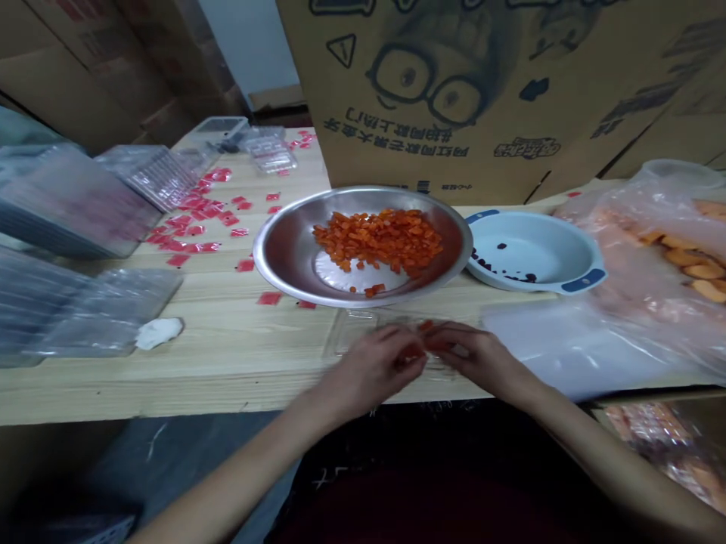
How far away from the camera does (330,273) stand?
1.597ft

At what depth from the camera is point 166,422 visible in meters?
0.96

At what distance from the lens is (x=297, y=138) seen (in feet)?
3.01

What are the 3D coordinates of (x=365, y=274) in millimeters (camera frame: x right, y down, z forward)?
(7, 6, 480)

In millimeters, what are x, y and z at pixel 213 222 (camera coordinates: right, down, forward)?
(-378, -168, 637)

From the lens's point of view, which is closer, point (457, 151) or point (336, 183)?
point (457, 151)

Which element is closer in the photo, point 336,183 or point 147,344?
point 147,344

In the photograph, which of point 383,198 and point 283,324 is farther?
point 383,198

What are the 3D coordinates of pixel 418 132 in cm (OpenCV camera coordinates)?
(10.1, -33.1, 42.5)

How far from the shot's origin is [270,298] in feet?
1.51

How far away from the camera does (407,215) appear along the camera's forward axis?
1.625 ft

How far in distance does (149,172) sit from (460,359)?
0.86 m

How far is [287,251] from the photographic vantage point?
0.43 metres

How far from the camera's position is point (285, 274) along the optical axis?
0.42m

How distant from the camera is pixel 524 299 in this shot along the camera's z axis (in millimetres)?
409

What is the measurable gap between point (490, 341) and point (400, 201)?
1.295ft

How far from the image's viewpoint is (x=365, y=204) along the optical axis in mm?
512

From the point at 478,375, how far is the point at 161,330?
493 mm

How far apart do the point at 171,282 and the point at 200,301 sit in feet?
0.25

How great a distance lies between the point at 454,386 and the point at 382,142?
559mm

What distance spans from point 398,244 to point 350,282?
0.14 metres
